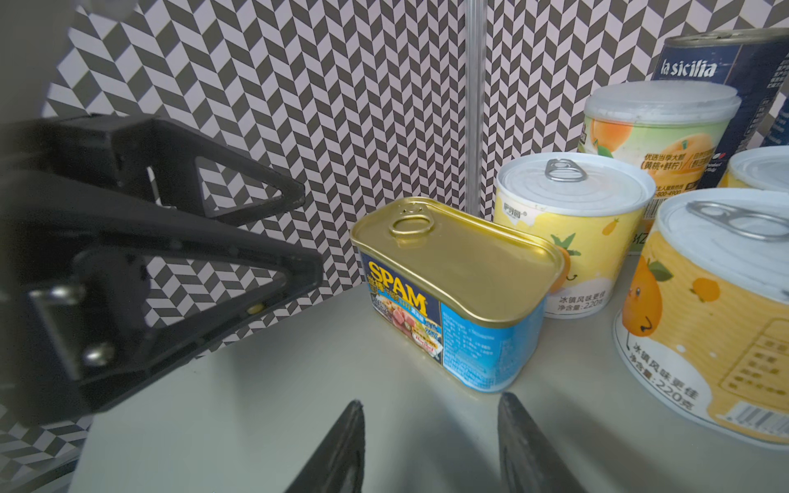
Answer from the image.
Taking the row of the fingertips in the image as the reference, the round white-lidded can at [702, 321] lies above it.
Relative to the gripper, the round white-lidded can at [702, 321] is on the right.
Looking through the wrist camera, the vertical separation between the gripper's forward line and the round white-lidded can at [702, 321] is 2.8 centimeters up.
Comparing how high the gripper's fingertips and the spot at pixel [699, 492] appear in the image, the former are higher.
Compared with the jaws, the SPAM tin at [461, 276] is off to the right.
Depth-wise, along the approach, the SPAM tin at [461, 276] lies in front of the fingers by 4.1 centimeters.
